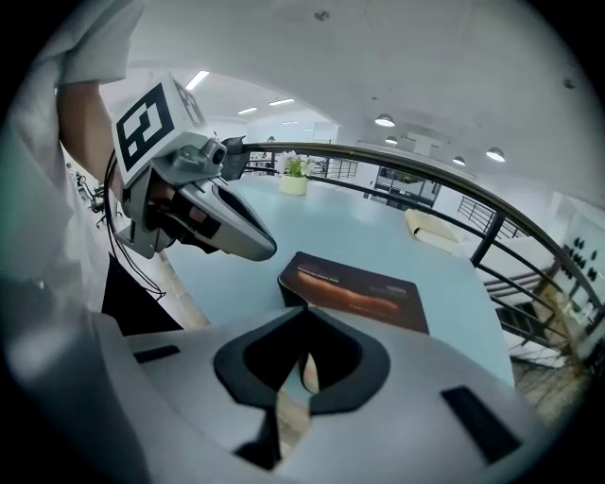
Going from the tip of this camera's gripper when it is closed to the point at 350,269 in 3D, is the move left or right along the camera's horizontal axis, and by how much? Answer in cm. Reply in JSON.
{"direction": "right", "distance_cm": 8.4}

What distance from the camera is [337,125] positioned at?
4118 millimetres

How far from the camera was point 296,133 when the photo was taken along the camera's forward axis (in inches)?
197.11

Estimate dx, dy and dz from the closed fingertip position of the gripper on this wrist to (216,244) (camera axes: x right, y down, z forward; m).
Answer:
(-0.071, -0.047, 0.005)

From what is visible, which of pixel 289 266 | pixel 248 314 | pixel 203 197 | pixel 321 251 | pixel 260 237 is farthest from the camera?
pixel 321 251

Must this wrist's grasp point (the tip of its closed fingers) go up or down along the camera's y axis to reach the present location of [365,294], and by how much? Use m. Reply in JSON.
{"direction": "down", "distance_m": 0.033}

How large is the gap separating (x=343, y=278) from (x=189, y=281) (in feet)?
0.80

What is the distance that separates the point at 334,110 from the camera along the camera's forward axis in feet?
10.94

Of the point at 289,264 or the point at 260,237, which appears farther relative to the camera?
the point at 289,264

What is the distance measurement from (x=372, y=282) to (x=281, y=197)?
1.525 feet

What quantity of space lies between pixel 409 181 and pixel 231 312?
8.09m

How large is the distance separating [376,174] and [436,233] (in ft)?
24.66

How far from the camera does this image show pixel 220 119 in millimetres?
4377

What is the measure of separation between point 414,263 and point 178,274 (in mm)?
461

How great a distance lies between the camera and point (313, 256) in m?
0.26

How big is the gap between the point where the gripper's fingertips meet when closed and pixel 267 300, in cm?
8.9

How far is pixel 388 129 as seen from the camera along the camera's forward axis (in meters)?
4.54

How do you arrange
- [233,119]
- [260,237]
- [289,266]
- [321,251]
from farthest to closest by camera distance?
[233,119] → [321,251] → [289,266] → [260,237]

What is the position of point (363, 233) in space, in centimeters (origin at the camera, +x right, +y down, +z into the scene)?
(15.3, -1.2, 36.7)

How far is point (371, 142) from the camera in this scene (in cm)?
550.9

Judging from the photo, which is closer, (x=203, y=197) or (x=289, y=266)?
(x=203, y=197)

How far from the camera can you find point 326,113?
3.28 metres

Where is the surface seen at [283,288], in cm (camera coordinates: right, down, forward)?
(-3.4, 7.4, 19.5)

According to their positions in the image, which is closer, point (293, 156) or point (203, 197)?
point (203, 197)

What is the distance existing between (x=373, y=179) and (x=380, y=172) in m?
0.47

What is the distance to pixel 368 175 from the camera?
6.57 meters

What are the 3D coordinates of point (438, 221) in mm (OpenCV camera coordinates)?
(522, -63, 444)
